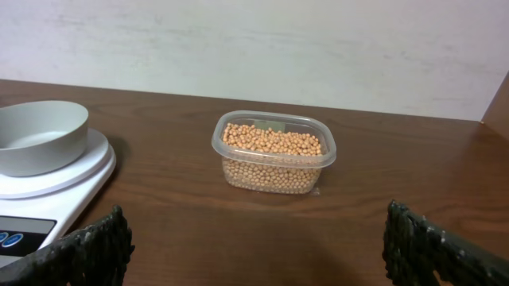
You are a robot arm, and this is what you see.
### With x growing to the right, is centre_x minus the scale at pixel (44, 199)'s x less than zero? Return JSON.
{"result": "no"}

### Is the strip of image to the left of the scale at pixel (44, 199) narrower than the strip to its right? Return JSON.
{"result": "yes"}

